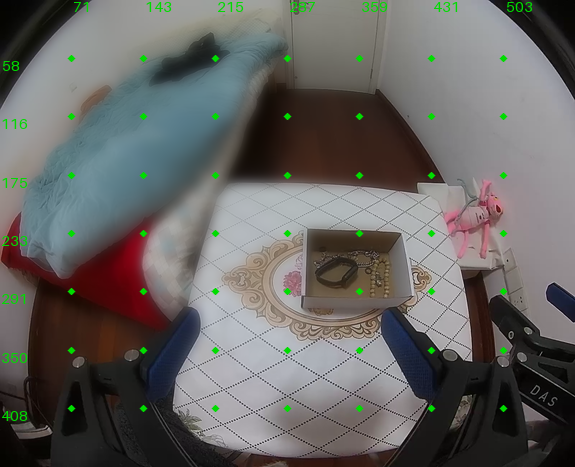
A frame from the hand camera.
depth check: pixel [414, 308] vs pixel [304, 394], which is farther pixel [414, 308]
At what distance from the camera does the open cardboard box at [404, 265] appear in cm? 32.9 centimetres
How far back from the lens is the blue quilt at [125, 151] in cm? 35.3 centimetres
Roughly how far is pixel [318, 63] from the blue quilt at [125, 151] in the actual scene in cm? 200.3 centimetres
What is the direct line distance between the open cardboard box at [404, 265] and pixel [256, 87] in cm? 108.2 centimetres
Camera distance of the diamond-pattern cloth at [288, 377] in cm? 30.1 centimetres
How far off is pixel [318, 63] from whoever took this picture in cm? 153.5 centimetres
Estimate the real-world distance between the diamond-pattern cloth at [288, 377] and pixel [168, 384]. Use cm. 28.3 centimetres
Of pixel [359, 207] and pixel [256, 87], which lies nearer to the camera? pixel [359, 207]
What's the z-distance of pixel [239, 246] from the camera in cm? 42.4 centimetres
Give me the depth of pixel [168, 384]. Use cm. 6.7 centimetres
